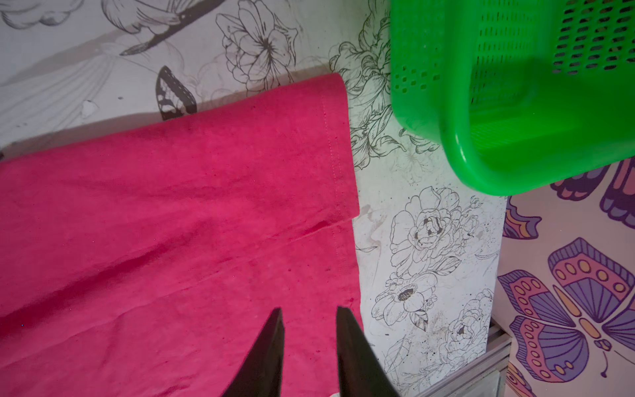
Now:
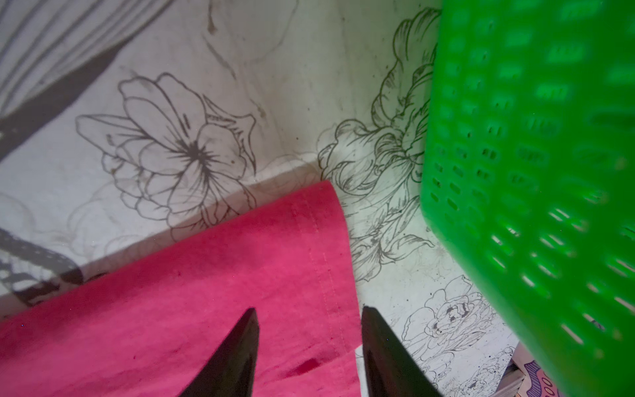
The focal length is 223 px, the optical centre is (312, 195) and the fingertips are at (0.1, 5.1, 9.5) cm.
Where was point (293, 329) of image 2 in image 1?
[311, 190]
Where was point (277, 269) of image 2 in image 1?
[304, 131]
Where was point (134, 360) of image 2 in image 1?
[214, 177]
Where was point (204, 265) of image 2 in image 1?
[263, 112]
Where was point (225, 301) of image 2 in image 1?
[272, 148]
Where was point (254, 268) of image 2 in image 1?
[291, 126]
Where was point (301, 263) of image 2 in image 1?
[319, 128]
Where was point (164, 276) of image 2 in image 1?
[242, 114]
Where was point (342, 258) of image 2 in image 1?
[344, 128]
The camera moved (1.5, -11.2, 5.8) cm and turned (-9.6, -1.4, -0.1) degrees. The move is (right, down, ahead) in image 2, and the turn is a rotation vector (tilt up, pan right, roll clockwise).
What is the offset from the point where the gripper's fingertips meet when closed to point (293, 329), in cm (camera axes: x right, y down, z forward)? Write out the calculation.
Same point in image 1: (311, 190)
Lens distortion: small
With the camera's turn undone = (311, 190) rotated by (9.6, 1.4, 0.1) degrees = (317, 152)
Parallax in y = 152 - 329 = -177 px
Pixels from centre = 152 - 195 = -43 px
Depth = (focal length × move down - pixels from centre × move ahead) / parallax = (223 × (-11.2) - (-43) × 5.8) / (-177) = (-2497.6 - (-249.4)) / (-177) = -2248.2 / (-177) = 12.7 cm
Right of the camera ≈ -1.1 cm
Down from the camera ≈ 7.1 cm
From the fingertips = (right, down, depth) - fingertips = (-1.1, 7.1, 12.7) - (0.1, 5.1, 9.5) = (-1.2, 2.0, 3.2) cm
Between the fingers? no
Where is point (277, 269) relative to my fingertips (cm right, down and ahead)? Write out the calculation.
Same point in image 1: (304, 131)
Lens distortion: small
With the camera's turn undone = (304, 131) rotated by (9.6, 1.4, 0.1) degrees = (309, 88)
Parallax in y = 88 - 269 = -181 px
Pixels from centre = 88 - 195 = -107 px
Depth = (focal length × move down - pixels from centre × move ahead) / parallax = (223 × (-11.2) - (-107) × 5.8) / (-181) = (-2497.6 - (-620.6)) / (-181) = -1877 / (-181) = 10.4 cm
Right of the camera ≈ -1.6 cm
Down from the camera ≈ 3.2 cm
From the fingertips = (right, down, depth) - fingertips = (-1.6, 3.2, 10.4) - (0.1, 5.1, 9.5) = (-1.7, -1.9, 0.9) cm
Between the fingers? no
